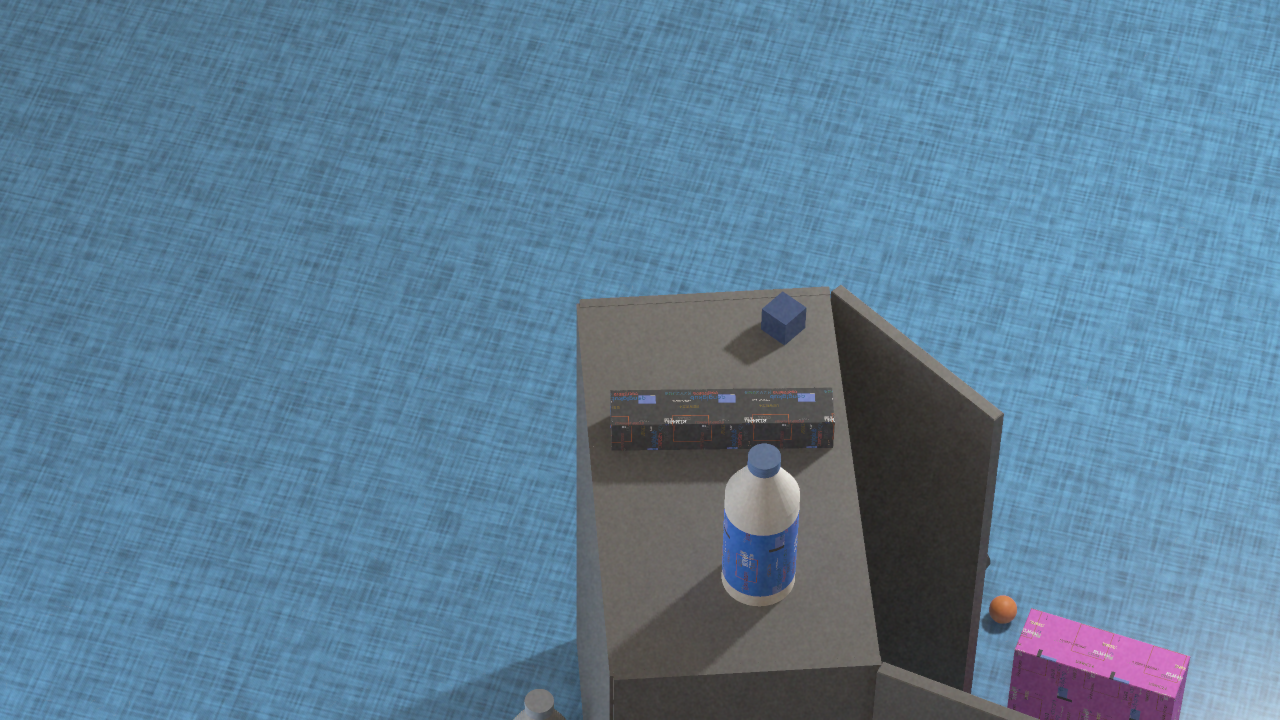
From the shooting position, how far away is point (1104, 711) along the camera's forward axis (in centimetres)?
450.0

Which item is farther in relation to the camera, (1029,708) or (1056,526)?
(1056,526)

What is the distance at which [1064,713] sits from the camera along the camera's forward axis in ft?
14.856

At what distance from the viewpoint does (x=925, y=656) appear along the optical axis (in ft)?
15.114

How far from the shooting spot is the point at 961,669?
456.2 cm

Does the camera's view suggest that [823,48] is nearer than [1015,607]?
No

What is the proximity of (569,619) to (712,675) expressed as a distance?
0.750m

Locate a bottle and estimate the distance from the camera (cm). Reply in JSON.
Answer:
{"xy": [760, 530], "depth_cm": 400.6}

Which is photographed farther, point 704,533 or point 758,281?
point 758,281

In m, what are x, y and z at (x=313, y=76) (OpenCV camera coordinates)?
(-0.394, -0.342, 5.297)

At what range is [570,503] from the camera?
488.4 centimetres

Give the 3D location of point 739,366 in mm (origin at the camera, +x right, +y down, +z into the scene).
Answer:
(97, 6, 4281)

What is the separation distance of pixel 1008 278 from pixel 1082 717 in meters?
0.743

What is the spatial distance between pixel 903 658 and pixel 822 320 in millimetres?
493

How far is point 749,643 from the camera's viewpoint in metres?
4.067

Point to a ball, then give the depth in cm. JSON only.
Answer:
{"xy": [1003, 609], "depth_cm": 476.1}

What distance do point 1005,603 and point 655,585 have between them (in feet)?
2.493

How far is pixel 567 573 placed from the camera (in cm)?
482.1

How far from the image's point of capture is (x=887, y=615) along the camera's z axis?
4.622 m
